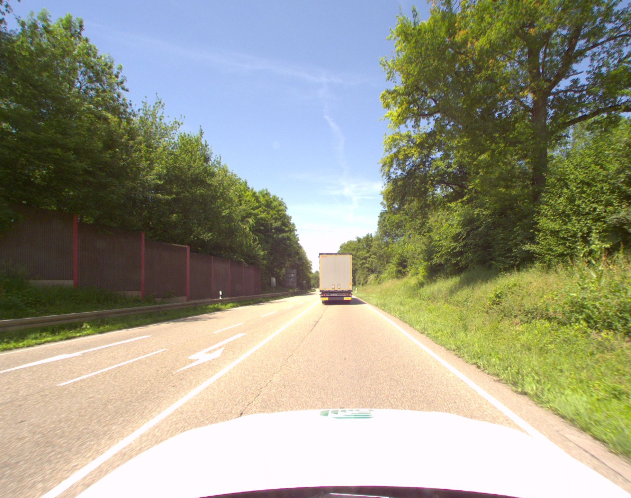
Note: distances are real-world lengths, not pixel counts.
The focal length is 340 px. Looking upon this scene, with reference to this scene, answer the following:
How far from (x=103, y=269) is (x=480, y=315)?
60.3 ft

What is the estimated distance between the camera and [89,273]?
17.8 meters

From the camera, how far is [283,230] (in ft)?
189

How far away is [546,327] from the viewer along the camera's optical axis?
23.4 ft

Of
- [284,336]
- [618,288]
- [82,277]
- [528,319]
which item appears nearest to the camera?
[618,288]

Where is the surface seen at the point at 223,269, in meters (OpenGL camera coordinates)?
(-8.15, -1.92, -30.92)

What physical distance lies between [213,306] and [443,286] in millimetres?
16001

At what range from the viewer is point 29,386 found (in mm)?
5583

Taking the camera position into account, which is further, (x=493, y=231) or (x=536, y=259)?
(x=493, y=231)

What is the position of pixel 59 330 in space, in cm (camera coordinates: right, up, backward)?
(-917, -294, -1268)

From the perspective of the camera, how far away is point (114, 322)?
50.4ft

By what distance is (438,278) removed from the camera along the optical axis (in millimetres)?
22783

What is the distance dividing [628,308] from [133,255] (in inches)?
860

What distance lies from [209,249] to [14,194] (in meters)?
19.8

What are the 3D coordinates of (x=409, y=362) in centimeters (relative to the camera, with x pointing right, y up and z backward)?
(181, -215, -614)

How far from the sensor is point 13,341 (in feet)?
33.5

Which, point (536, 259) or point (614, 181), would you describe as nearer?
point (614, 181)

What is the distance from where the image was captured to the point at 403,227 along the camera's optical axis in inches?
2138

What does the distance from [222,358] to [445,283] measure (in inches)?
570

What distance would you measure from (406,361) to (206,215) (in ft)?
85.0

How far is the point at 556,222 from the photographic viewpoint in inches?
398

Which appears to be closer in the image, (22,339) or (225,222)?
(22,339)

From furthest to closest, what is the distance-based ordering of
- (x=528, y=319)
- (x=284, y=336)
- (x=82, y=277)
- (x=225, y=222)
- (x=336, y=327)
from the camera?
(x=225, y=222)
(x=82, y=277)
(x=336, y=327)
(x=284, y=336)
(x=528, y=319)
